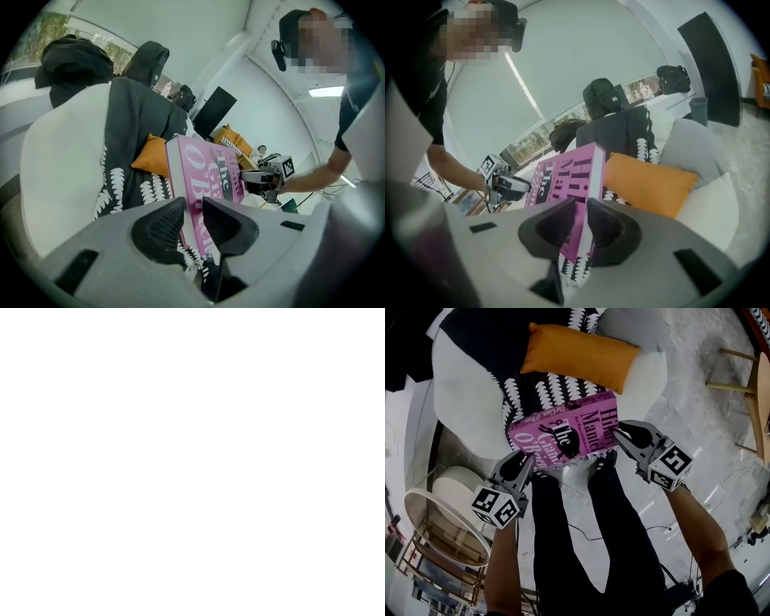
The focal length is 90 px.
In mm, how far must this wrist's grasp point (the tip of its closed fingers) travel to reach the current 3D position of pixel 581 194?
13

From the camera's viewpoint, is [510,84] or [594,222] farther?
[510,84]

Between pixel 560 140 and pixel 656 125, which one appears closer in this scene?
pixel 656 125

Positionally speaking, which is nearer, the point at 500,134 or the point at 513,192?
the point at 513,192

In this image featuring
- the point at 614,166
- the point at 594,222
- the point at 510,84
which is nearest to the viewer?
the point at 594,222

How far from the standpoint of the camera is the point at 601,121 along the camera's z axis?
20.25 inches

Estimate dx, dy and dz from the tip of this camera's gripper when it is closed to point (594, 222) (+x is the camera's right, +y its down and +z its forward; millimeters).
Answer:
(25, 27, -18)

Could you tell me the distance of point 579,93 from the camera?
0.81 metres

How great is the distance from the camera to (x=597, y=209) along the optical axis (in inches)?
3.38

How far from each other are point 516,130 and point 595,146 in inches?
45.76

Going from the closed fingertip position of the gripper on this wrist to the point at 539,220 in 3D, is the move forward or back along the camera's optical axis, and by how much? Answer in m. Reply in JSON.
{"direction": "back", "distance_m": 0.045}

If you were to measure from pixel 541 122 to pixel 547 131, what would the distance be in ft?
0.46

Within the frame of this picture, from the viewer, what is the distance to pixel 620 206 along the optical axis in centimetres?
7.9

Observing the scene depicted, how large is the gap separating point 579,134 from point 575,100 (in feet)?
1.61

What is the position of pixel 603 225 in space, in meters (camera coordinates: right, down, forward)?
(0.024, 0.074, 0.076)

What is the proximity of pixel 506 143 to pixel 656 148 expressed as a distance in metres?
1.41

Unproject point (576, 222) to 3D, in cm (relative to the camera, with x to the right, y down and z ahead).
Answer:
(-0.4, 9.4, 10.4)

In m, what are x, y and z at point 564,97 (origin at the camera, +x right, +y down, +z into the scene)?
(-0.152, -0.558, 0.824)

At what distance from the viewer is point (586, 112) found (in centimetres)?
89.9

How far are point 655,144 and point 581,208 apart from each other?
39.5 centimetres

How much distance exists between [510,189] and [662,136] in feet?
1.96

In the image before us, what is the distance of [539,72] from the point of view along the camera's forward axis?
71.2 cm

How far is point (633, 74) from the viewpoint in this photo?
718 mm

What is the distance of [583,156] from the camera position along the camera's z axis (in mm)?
135

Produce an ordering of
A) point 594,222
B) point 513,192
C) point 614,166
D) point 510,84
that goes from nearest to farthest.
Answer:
point 594,222
point 513,192
point 614,166
point 510,84

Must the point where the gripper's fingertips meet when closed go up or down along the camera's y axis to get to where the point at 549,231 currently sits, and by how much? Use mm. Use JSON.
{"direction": "down", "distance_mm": 23}

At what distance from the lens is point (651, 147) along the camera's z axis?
32.4cm
